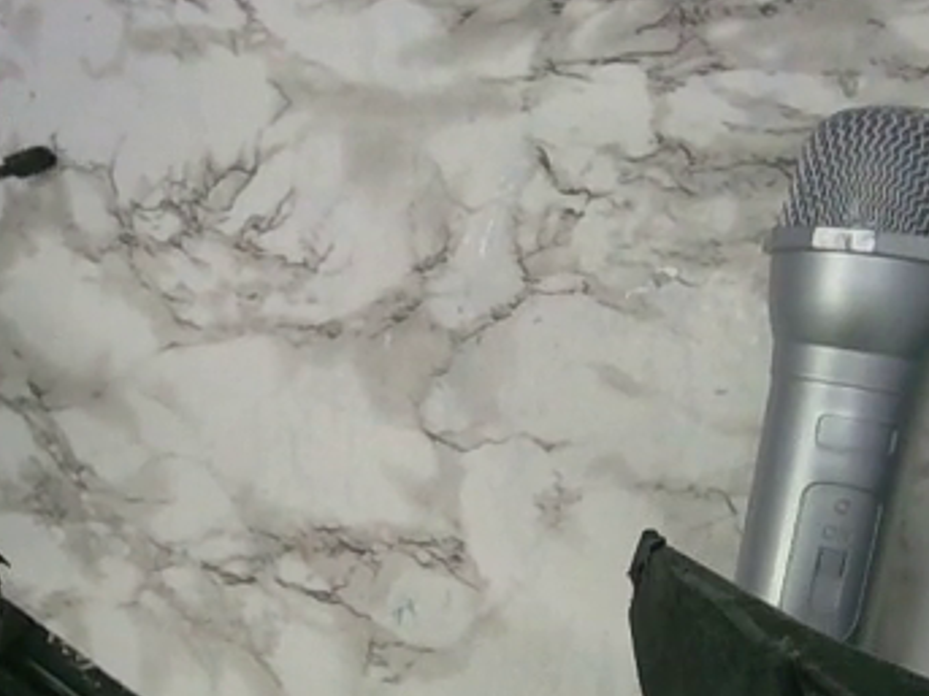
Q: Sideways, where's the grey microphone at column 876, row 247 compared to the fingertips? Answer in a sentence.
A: To be in line with the grey microphone at column 876, row 247, the fingertips should slide 11.9 centimetres right.
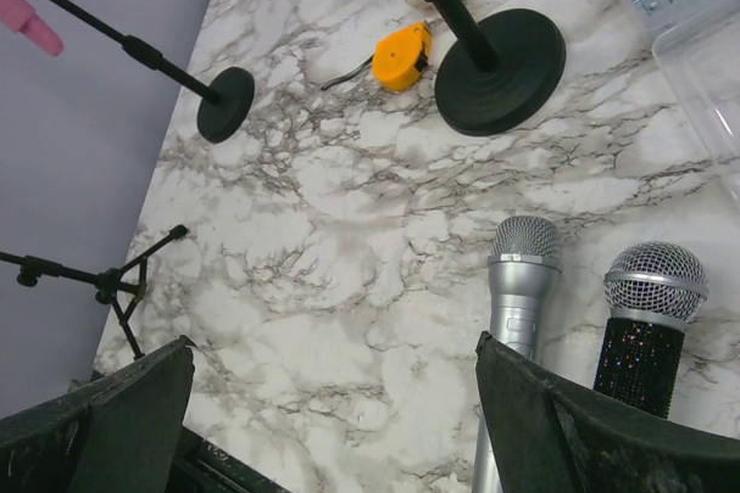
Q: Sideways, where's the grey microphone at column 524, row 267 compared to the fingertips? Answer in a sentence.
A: To be in line with the grey microphone at column 524, row 267, the fingertips should slide 11.6 centimetres right.
